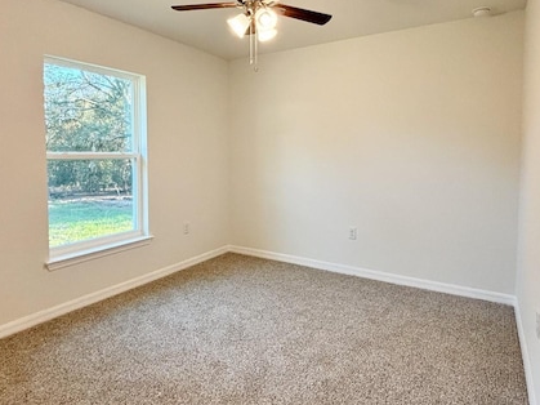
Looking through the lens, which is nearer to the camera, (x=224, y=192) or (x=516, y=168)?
(x=516, y=168)

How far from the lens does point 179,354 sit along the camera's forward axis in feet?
8.03

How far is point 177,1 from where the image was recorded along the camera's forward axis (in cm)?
276

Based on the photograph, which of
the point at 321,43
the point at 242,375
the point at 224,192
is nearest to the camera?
the point at 242,375

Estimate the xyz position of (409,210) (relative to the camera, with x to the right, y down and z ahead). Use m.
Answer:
(1.34, 0.07, 3.54)

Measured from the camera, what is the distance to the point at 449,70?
125 inches

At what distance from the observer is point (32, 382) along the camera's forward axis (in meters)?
2.15

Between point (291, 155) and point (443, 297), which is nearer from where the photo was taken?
point (443, 297)

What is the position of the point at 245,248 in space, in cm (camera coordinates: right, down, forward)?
(-30, 56, 469)

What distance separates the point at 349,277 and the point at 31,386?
272 cm

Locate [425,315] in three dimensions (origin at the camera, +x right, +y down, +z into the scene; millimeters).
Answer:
(1231, 876, 2962)

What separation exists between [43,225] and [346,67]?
306cm

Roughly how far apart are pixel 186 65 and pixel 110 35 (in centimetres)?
91

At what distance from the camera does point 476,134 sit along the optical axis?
313 centimetres

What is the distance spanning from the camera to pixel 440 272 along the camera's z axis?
3.45m

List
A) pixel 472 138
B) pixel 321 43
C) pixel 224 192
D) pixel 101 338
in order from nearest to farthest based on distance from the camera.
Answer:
pixel 101 338 < pixel 472 138 < pixel 321 43 < pixel 224 192

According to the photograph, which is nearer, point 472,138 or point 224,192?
point 472,138

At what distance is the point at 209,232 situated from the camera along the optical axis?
4.48 metres

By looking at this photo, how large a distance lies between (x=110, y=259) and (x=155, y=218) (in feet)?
1.97

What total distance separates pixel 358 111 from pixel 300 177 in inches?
37.8

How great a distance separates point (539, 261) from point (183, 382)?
6.50 feet

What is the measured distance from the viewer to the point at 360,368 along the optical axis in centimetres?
228

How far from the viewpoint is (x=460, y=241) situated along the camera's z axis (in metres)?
3.32
